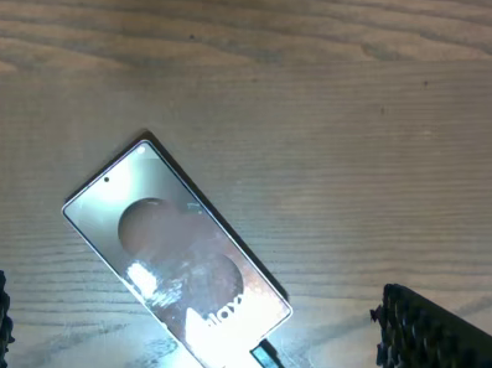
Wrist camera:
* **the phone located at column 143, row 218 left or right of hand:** left
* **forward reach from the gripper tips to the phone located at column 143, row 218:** 0.16 meters
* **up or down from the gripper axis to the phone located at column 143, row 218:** down
